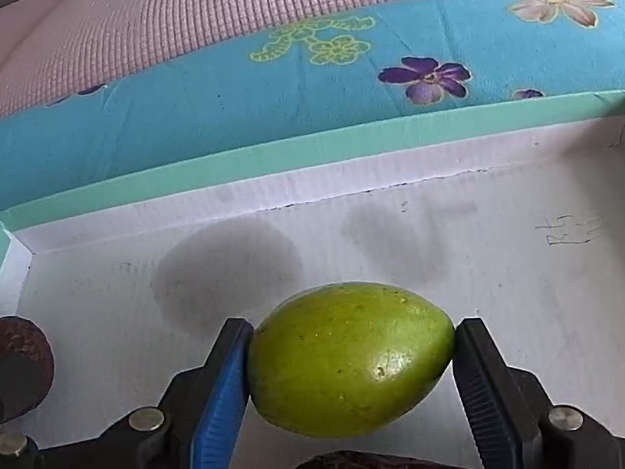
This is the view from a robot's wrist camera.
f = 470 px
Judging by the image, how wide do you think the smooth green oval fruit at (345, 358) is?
4.9 centimeters

